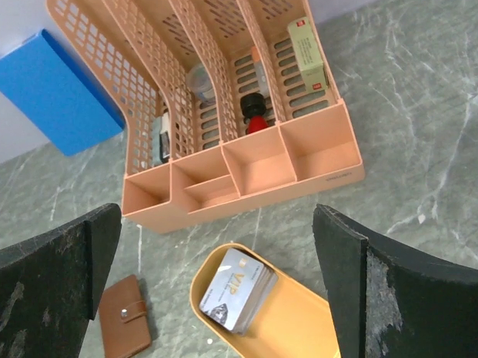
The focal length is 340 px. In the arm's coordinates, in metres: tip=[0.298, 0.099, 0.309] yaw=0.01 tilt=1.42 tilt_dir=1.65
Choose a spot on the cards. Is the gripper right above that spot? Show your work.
Cards: pixel (236, 288)
Where the gripper would land: (333, 310)
Offset right in the picture ≈ -0.107 m
Offset up in the picture ≈ 0.027 m
Picture right, in the arm's axes = (cos(yaw), sin(yaw)) = (cos(0.01), sin(0.01)) = (1.000, 0.010)
Picture up, in the arm's axes = (-sin(yaw), cos(yaw)) = (-0.010, 1.000)
Move = offset right · picture right + offset up · picture up = -0.107 · (1.000, 0.010) + 0.027 · (-0.010, 1.000) = (-0.107, 0.026) m
Goal = tip + move = (0.298, 0.099) + (-0.107, 0.026) = (0.191, 0.125) m
Distance to move = √((-0.107)² + 0.026²) = 0.110 m
Lined up (within 0.02 m)? 0.110 ≥ 0.02, so no
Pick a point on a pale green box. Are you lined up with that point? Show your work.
Pale green box: pixel (307, 51)
Where the gripper would land: (333, 310)
Offset right in the picture ≈ 0.028 m, after correcting for the viewing angle (in raw pixels, the point is left of the landing spot)
Offset up in the picture ≈ 0.354 m
Picture right, in the arm's axes = (cos(yaw), sin(yaw)) = (cos(0.01), sin(0.01)) = (1.000, 0.010)
Picture up, in the arm's axes = (-sin(yaw), cos(yaw)) = (-0.010, 1.000)
Move = offset right · picture right + offset up · picture up = 0.028 · (1.000, 0.010) + 0.354 · (-0.010, 1.000) = (0.024, 0.354) m
Goal = tip + move = (0.298, 0.099) + (0.024, 0.354) = (0.322, 0.453) m
Distance to move = √(0.024² + 0.354²) = 0.355 m
Lined up (within 0.02 m)? 0.355 ≥ 0.02, so no
